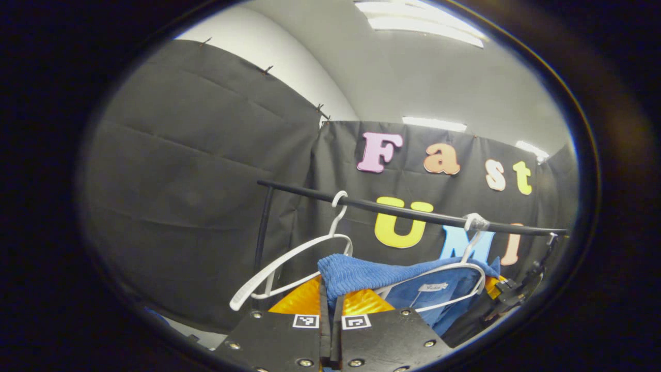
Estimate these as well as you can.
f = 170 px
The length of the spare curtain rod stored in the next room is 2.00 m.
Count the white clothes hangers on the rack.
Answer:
There are two white clothes hangers.
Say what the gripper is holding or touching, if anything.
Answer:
The gripper appears to be holding part of a blue garment.
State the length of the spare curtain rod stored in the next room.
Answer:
The spare curtain rod is 2.00 m long.
how far away is the spot at pixel (441,200) from the camera in this shot
I need it in millimetres.
Answer:
Approximately 862 mm
Pick the farther one: the black rail at (403,211) or the spot at pixel (380,124).
Answer:
The spot at pixel (380,124)
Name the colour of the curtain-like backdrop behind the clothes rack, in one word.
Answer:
Black
What's the depth of the spot at pixel (366,81) in this frame (millimetres)?
Answer:
Approximately 1797 mm
